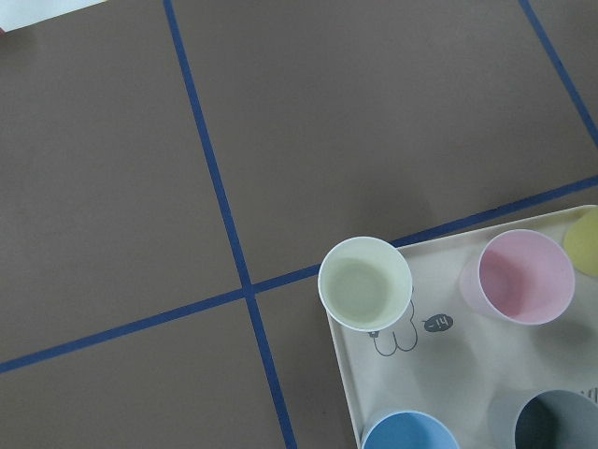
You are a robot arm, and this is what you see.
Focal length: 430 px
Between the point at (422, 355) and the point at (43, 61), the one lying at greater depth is the point at (43, 61).
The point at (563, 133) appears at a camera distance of 44.3 cm.
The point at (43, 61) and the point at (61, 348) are 31.0 cm apart.
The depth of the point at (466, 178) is 43.6 cm.
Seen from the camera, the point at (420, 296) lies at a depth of 41.0 cm.
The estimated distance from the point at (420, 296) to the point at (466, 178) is 12.9 cm.
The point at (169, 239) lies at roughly 43.0 cm from the camera.
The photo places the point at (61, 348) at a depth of 41.0 cm.
